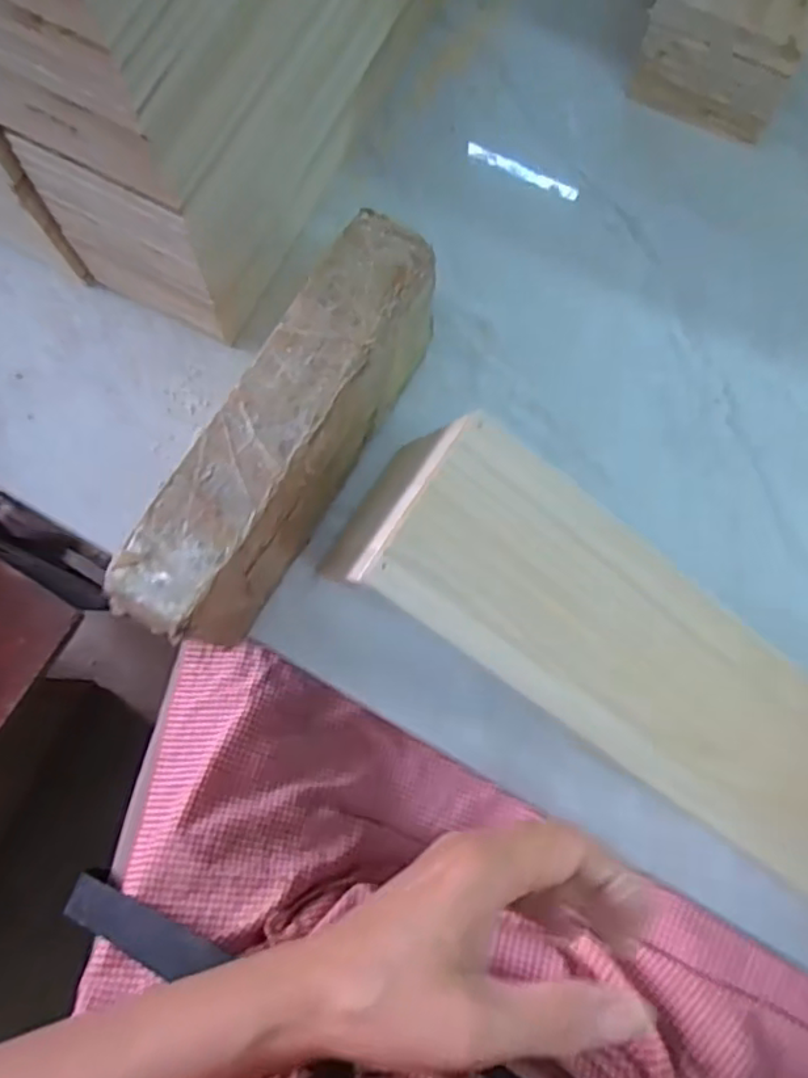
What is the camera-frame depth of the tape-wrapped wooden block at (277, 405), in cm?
36.8
